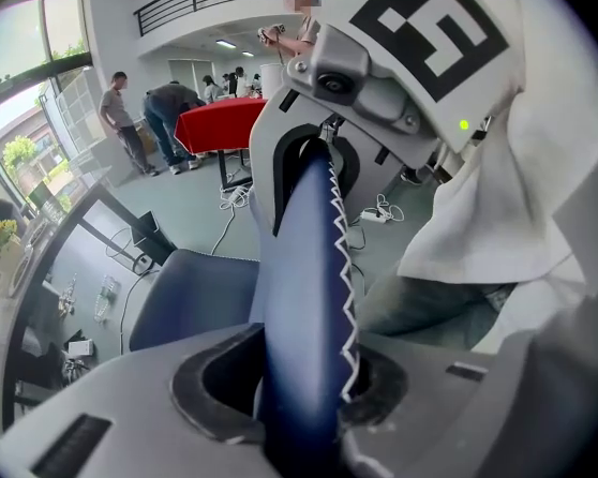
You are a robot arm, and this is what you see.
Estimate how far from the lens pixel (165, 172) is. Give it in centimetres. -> About 179.1 cm from the camera.
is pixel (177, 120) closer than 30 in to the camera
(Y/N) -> N
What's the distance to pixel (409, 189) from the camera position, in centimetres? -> Pixel (409, 189) sits about 168.4 cm away.
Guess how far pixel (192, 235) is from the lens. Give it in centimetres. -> I'd estimate 113.1 cm.
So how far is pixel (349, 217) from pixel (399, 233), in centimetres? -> Close to 140.3 cm.
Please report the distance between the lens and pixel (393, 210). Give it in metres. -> 1.409 m, roughly.
